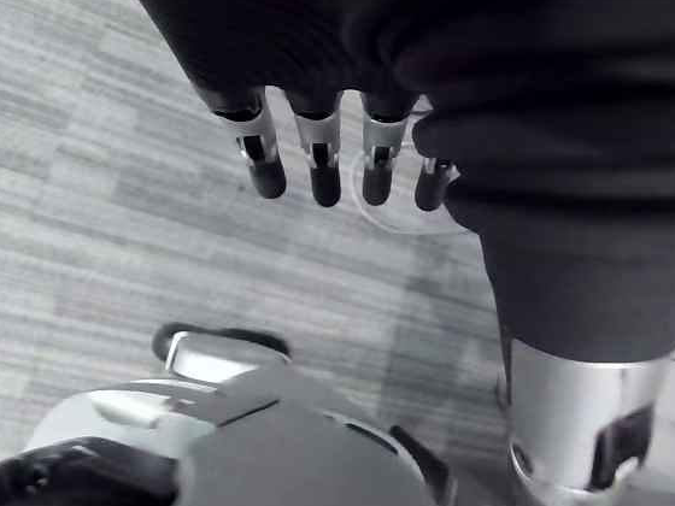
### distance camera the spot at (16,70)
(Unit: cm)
55.5 centimeters.

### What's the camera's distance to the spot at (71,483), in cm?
10.9 centimeters.

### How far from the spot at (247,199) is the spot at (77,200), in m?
0.238 meters.

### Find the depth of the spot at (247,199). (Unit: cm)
61.3 centimeters.

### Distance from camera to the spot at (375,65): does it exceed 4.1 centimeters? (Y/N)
Y.

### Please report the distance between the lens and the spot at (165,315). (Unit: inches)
22.2 inches.

